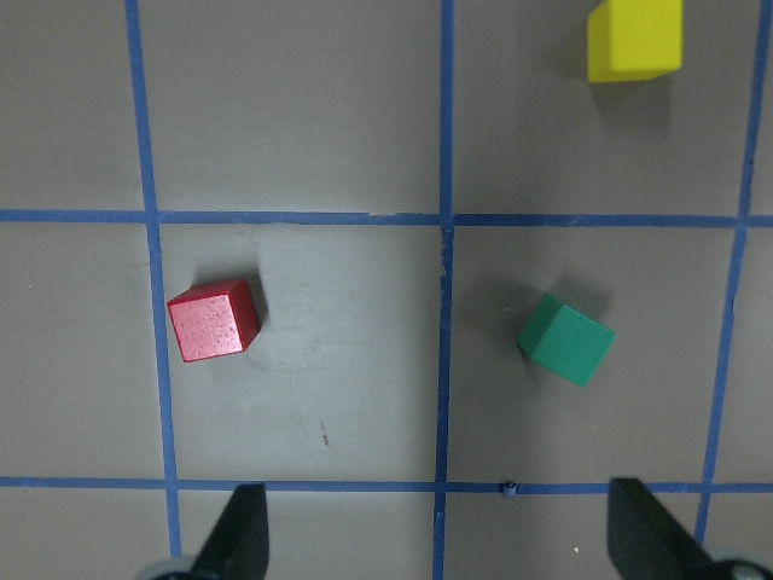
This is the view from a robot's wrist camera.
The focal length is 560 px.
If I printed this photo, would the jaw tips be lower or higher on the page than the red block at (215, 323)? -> lower
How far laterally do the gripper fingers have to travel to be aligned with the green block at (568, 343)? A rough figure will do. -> 120 mm to the right
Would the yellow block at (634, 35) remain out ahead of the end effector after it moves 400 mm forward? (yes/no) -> no
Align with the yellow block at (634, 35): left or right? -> right
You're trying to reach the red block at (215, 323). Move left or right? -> left
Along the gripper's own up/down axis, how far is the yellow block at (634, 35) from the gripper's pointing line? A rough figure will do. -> 207 mm up
